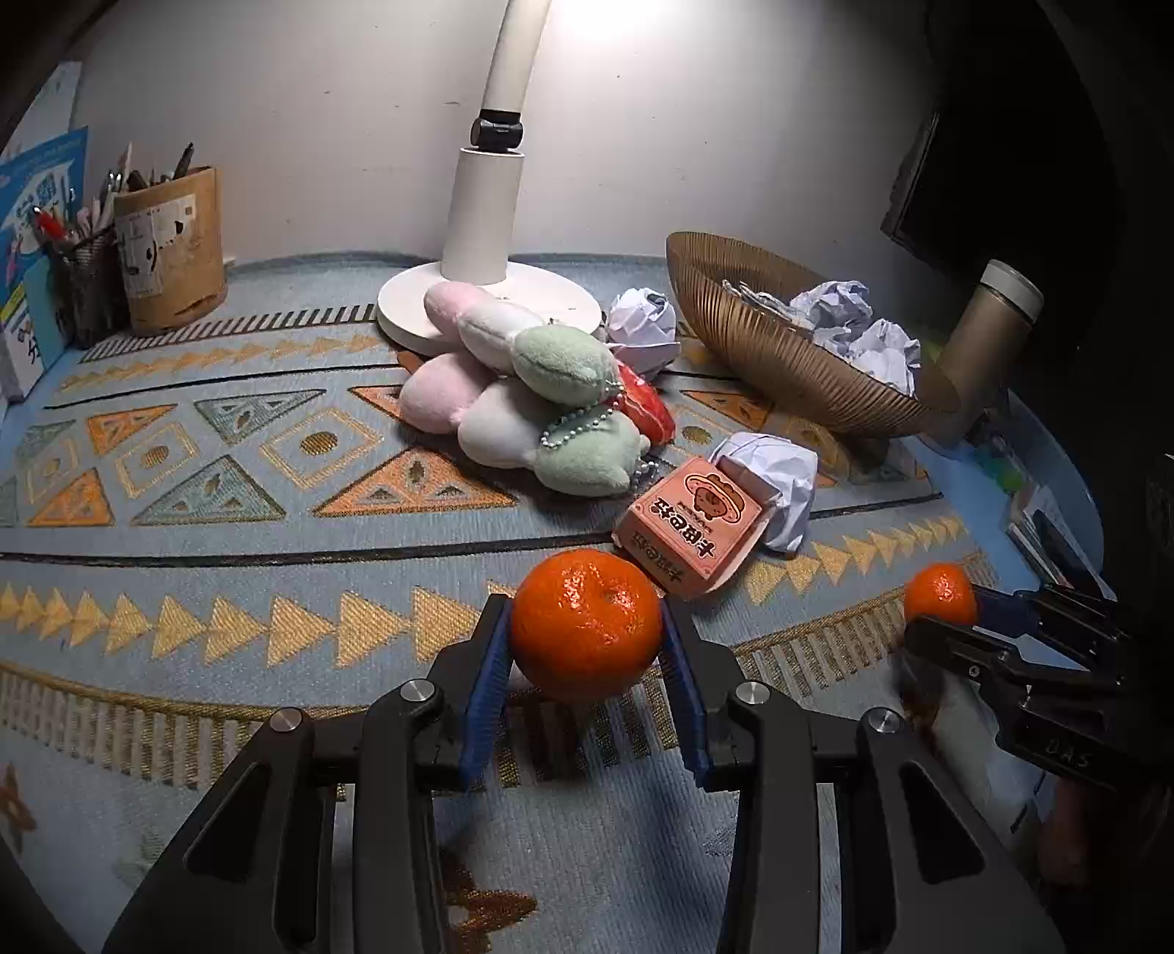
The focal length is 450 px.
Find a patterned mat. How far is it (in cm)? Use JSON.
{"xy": [220, 514], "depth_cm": 14.5}
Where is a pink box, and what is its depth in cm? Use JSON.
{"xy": [690, 536], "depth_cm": 16.6}
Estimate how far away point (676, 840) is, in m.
0.105
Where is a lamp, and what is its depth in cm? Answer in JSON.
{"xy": [480, 212], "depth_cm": 26.0}
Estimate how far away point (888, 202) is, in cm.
37.6
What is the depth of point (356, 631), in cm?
13.2
